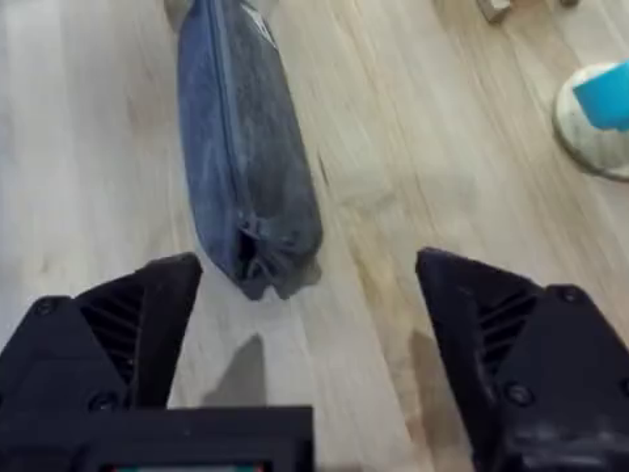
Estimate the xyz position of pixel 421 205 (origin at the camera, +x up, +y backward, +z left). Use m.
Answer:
(0.022, -0.349, -0.077)

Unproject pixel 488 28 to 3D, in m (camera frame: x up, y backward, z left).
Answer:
(0.176, -0.405, -0.146)

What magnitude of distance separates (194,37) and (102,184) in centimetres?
13.3

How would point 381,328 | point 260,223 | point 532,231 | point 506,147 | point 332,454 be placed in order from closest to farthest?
point 260,223 < point 332,454 < point 381,328 < point 532,231 < point 506,147

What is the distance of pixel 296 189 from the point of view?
30.1 cm

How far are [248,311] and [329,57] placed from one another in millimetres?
220

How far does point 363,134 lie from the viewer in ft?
1.22

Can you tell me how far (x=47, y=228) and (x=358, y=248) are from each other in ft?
0.74

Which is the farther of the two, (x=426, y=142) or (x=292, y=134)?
(x=426, y=142)

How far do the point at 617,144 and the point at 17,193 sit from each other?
448 millimetres

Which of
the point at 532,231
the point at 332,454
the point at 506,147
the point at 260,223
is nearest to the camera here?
the point at 260,223

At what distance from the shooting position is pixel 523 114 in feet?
1.23

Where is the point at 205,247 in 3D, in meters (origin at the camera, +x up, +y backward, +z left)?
(-0.007, -0.314, 0.072)

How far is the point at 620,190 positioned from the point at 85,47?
439 millimetres

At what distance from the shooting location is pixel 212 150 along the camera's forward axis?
0.27 m

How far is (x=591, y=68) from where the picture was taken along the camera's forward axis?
381 millimetres

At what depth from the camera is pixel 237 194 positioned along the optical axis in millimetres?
265

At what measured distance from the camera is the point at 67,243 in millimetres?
342

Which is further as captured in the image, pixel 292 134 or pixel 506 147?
pixel 506 147

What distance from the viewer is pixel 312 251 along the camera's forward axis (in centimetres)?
32.2

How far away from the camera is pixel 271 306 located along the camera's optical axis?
32.5cm

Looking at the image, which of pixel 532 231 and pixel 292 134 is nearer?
pixel 292 134

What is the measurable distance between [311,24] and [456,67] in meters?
0.13
